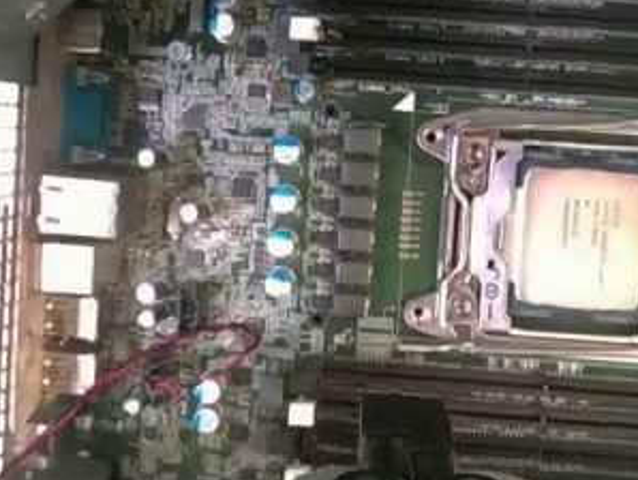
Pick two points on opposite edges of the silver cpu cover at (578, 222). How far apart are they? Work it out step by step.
True span ≈ 7.5 cm
Opposite edges: (570, 358), (585, 114)
Span in the image = √((585 - 570)² + (358 - 114)²) = 244 px
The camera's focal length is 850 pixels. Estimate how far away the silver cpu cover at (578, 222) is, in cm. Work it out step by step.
Distance from the camera = focal length × true span / span in the image = 850 × 7.5 / 244 = 26.1 cm
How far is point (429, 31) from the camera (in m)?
0.260
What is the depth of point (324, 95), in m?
0.264
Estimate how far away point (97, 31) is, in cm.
24.2
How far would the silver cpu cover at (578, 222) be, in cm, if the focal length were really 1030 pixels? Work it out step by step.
Distance from the camera = focal length × true span / span in the image = 1030 × 7.5 / 244 = 31.7 cm
